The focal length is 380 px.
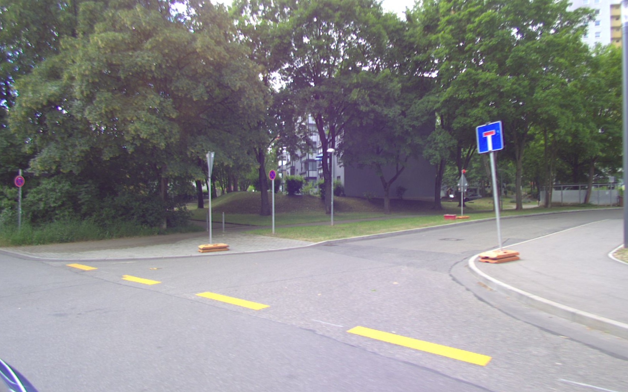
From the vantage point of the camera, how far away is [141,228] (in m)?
18.0

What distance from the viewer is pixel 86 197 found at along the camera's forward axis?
16.7 meters

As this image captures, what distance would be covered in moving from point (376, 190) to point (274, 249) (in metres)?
33.6

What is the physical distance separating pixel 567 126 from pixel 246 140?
20.8m

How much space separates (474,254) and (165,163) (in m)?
14.8

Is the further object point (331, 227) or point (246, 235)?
point (331, 227)

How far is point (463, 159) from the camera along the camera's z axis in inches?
1807

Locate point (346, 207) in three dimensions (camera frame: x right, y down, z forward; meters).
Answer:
(3.43, 1.20, 39.54)

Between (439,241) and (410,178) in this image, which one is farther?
(410,178)

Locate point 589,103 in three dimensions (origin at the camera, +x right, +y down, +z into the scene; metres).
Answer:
(22.92, -7.42, 31.11)

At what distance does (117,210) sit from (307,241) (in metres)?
10.1

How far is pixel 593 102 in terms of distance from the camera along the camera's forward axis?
31.0m

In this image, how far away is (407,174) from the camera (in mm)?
45507

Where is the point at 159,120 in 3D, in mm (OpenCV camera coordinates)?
(-5844, -2778, 14573)

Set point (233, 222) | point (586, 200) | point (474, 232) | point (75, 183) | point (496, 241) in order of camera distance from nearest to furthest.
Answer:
1. point (496, 241)
2. point (474, 232)
3. point (75, 183)
4. point (233, 222)
5. point (586, 200)

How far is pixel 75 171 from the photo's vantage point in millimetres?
17474

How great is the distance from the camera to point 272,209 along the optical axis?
124 ft

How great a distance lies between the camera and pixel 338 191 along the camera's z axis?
4337 centimetres

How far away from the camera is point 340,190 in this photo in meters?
43.4

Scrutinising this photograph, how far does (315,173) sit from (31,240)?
149ft

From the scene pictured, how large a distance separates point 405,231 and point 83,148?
13505 millimetres

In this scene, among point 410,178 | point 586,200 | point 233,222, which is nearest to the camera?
point 233,222

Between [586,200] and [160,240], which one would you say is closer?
[160,240]
